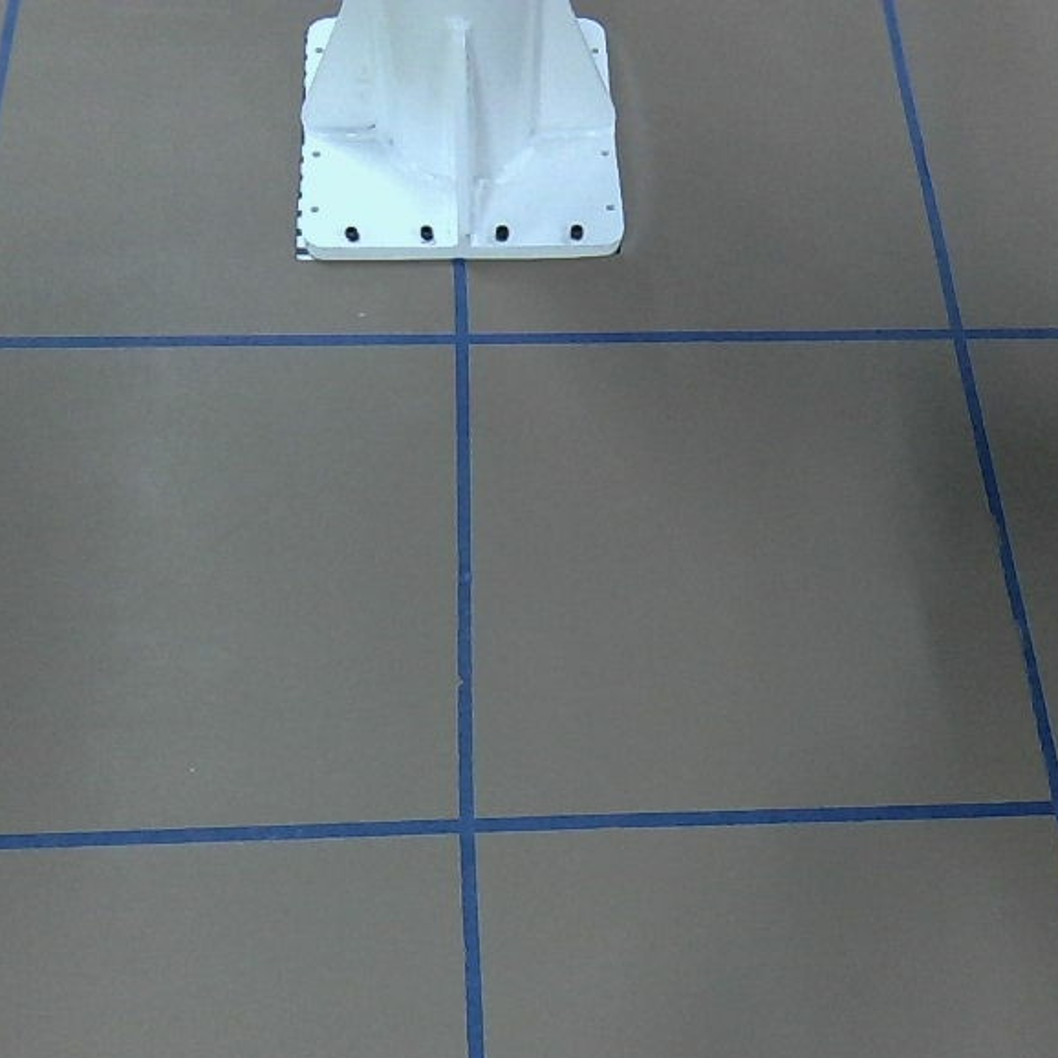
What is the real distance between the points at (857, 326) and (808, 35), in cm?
33.0
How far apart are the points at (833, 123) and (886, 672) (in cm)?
53.4
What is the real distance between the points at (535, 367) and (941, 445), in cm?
32.1
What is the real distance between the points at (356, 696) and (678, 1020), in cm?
30.5
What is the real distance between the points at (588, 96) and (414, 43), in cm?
18.1
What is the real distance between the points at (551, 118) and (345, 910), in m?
0.680
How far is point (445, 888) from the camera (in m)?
0.815
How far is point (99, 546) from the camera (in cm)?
90.7
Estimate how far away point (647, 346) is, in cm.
100.5
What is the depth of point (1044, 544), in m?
0.948
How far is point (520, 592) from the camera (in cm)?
90.6
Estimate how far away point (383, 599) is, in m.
0.900
